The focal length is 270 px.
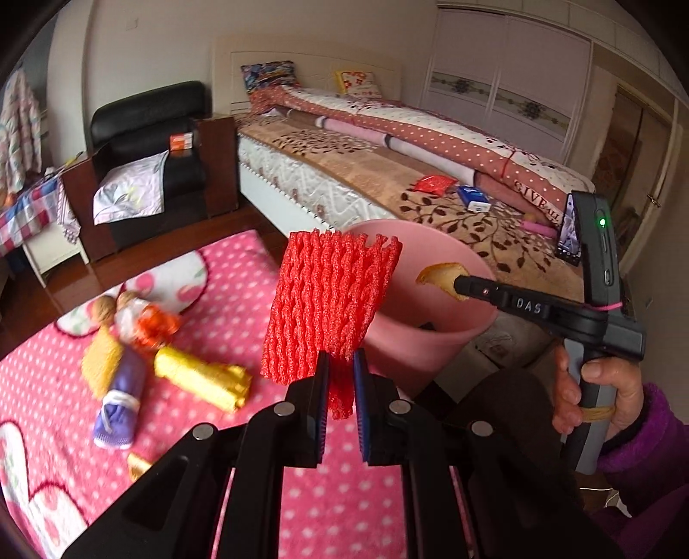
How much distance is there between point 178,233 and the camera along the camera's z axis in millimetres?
1162

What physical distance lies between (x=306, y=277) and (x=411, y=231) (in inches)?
12.00

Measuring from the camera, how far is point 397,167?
640mm

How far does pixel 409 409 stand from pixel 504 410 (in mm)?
255

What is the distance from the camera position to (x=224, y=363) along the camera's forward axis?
8.86 inches

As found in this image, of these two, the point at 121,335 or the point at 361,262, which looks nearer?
the point at 361,262

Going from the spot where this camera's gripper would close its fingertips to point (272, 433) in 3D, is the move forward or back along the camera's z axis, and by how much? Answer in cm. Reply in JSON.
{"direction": "back", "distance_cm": 6.4}

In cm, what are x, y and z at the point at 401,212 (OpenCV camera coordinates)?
(12.5, -16.8, 53.5)

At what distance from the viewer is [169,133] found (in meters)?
1.100

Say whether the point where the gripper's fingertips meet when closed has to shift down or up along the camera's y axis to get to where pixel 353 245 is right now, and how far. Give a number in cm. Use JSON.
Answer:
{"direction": "up", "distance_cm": 5.8}

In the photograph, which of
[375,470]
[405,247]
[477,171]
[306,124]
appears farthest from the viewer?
[306,124]

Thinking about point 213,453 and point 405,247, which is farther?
point 405,247

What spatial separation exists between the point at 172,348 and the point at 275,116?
1445 millimetres

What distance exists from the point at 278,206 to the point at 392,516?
1.060 metres

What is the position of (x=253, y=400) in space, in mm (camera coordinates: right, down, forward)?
(-76, 93, 204)

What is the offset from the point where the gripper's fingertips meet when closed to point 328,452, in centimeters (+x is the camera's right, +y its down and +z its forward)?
(-1.1, 9.1, 5.0)

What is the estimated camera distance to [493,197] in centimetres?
58.6

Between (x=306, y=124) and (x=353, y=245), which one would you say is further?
(x=306, y=124)

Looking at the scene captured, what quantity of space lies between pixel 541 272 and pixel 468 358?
25.3cm

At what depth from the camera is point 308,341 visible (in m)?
0.135

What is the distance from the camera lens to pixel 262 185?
1.067 metres

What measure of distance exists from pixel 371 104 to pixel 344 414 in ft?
3.433

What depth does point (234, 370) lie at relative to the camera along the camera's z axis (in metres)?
0.208

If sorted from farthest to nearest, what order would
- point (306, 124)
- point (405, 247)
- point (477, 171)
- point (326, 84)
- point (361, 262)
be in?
point (326, 84) > point (306, 124) > point (477, 171) > point (405, 247) > point (361, 262)

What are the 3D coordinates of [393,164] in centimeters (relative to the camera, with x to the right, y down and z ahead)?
(13.9, -35.4, 66.4)

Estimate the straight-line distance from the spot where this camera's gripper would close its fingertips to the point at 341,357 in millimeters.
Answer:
4

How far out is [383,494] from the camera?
157 mm
